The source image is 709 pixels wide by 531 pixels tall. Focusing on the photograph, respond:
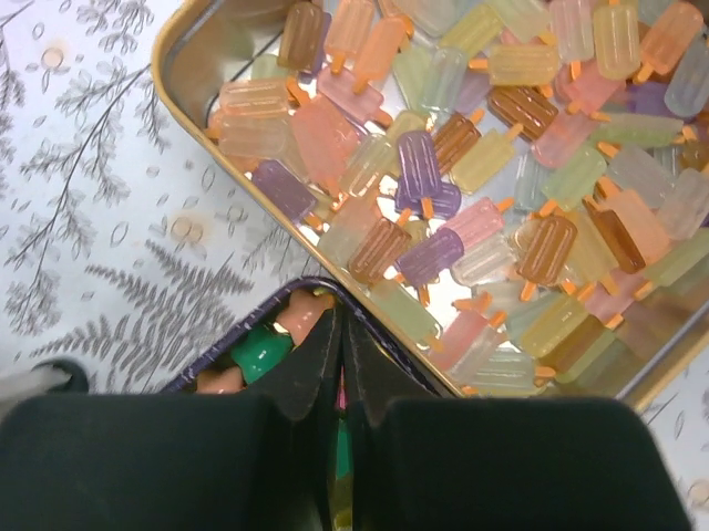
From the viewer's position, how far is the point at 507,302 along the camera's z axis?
17.2 centimetres

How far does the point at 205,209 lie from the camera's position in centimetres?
18.5

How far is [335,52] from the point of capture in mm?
179

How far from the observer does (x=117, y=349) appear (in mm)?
183

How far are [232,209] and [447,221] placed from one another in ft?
0.294

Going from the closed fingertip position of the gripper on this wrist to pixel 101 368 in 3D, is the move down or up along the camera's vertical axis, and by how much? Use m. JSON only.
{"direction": "down", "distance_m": 0.024}

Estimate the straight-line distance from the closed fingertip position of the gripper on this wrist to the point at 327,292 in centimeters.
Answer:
2.5

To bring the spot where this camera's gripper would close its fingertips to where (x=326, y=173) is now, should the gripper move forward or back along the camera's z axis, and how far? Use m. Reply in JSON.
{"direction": "forward", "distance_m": 0.028}

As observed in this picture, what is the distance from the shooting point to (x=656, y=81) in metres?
0.175

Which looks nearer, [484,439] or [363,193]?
[484,439]

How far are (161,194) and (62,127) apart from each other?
5.2 centimetres

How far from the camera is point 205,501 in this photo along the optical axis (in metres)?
0.028

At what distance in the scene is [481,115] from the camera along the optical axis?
0.176 metres

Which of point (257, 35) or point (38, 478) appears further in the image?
point (257, 35)

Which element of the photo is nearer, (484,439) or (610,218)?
(484,439)

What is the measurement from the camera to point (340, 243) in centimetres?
17.3

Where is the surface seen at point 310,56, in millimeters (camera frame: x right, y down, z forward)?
(-15, -88, 179)

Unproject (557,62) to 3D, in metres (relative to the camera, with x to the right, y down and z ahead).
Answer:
(0.087, -0.085, 0.175)

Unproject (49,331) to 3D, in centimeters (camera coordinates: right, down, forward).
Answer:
(-12.6, 2.6, 18.3)

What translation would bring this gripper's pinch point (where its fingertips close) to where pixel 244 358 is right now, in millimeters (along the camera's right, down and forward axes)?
(-38, 16, 17)

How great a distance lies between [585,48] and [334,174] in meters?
0.115

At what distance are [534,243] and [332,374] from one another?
4.49 inches

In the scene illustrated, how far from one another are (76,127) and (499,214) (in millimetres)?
182

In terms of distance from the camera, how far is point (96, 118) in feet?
0.609
